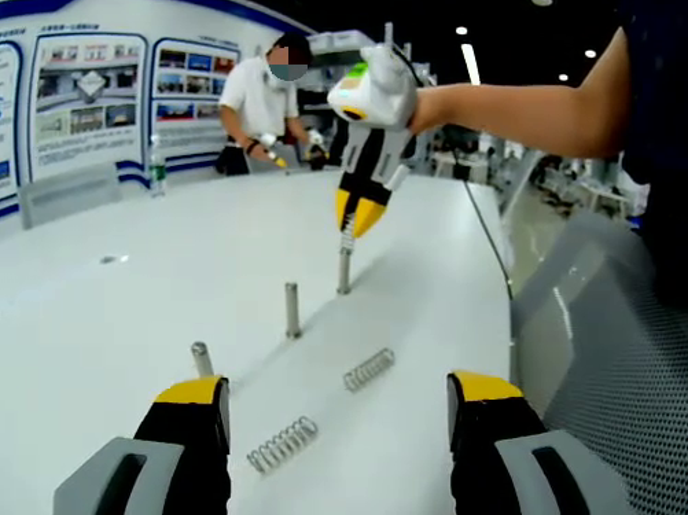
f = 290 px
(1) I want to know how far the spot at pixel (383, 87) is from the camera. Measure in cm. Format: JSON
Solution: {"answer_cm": 23.3}
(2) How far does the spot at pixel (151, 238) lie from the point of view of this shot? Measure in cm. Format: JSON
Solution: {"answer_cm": 49.7}
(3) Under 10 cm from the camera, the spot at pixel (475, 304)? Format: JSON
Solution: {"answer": false}
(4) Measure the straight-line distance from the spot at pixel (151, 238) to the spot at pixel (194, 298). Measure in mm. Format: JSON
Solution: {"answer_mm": 283}
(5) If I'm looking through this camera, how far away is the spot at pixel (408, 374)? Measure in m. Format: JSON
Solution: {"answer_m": 0.240}
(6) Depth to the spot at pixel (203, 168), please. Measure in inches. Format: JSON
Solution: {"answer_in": 89.3}
